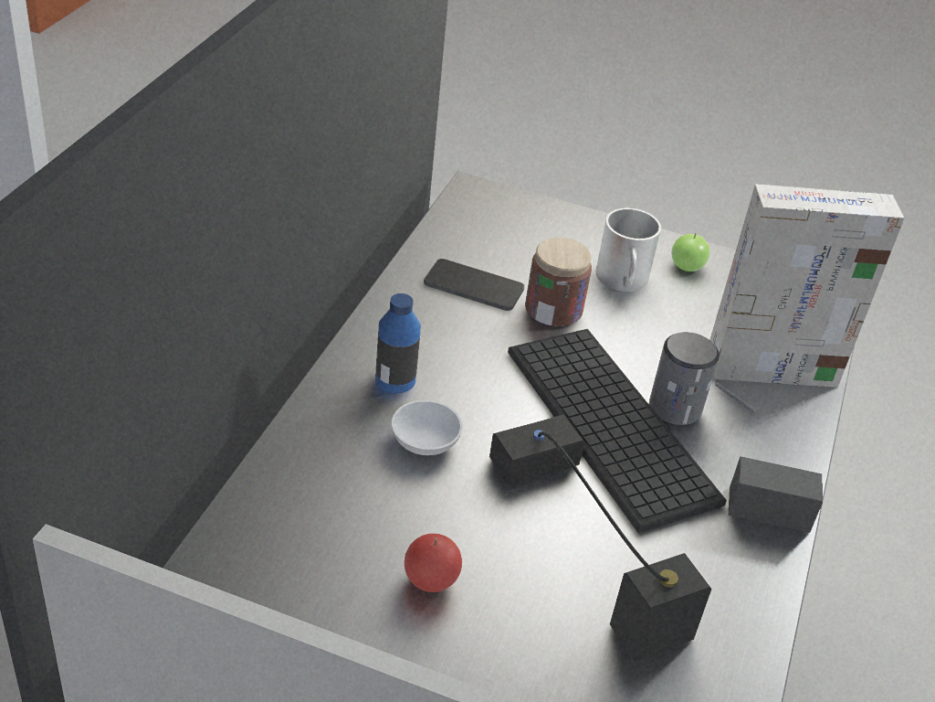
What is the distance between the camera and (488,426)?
5.345 ft

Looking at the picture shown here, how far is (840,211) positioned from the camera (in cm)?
156.7

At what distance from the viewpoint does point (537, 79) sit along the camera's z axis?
371.2 cm

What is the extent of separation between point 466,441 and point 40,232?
2.272 ft

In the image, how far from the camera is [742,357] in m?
1.72

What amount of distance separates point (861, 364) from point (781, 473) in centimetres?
139.3

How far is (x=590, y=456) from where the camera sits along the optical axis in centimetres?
158.5

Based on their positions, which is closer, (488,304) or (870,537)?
(488,304)

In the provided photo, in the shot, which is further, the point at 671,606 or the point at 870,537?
the point at 870,537

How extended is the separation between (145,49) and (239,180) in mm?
2419

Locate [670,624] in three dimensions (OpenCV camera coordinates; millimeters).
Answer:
(222, 299, 1346)

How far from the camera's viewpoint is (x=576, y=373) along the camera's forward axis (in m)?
1.70

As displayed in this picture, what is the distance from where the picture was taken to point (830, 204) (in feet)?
5.18

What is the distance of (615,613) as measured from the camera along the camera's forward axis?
1.38m

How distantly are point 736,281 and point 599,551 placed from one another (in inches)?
16.86

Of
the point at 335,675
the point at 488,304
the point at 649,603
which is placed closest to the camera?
the point at 335,675

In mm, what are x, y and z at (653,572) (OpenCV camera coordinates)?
(194, 231, 1284)
